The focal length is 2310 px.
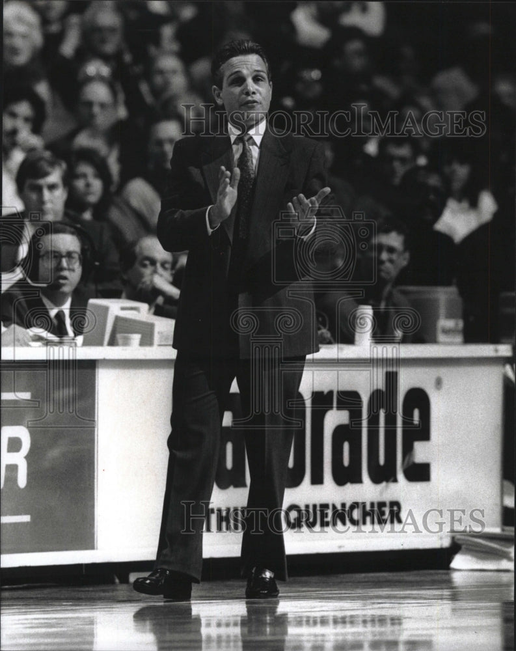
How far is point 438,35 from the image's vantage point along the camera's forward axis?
9227 millimetres

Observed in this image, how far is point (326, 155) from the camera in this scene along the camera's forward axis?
9.53m

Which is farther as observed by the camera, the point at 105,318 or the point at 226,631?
the point at 105,318

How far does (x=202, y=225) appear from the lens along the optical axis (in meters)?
7.05

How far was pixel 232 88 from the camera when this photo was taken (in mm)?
7141

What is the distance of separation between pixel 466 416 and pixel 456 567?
66 centimetres

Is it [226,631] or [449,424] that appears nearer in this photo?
[226,631]

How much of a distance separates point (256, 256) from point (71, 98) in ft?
12.6

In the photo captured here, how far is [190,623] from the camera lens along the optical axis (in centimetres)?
659

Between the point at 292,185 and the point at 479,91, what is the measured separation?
2.29 m

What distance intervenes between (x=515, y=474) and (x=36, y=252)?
6.37ft

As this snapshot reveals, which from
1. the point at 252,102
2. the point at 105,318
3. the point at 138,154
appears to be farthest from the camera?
the point at 138,154

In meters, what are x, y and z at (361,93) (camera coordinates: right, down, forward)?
(0.44, -0.98, 9.73)

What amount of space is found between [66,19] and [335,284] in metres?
2.94

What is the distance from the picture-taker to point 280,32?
9031 millimetres

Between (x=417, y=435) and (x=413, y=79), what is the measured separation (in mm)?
1747

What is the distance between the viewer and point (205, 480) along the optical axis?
7203 millimetres

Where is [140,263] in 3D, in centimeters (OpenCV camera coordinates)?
(-49, -26, 961)

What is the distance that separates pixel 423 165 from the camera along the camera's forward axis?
9.98 m

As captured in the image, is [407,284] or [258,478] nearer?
[258,478]

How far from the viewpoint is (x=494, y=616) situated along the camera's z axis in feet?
22.6

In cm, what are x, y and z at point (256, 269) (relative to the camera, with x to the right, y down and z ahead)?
(-1, -18, 721)

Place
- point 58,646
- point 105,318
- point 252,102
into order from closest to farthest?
point 58,646 → point 252,102 → point 105,318
